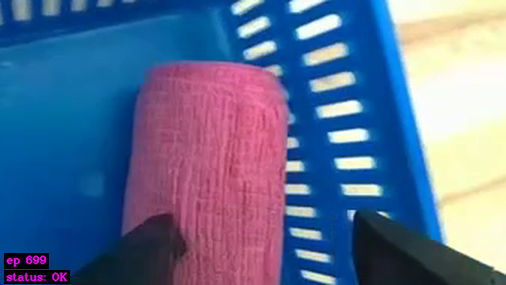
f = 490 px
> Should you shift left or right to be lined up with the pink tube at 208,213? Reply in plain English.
That's left.
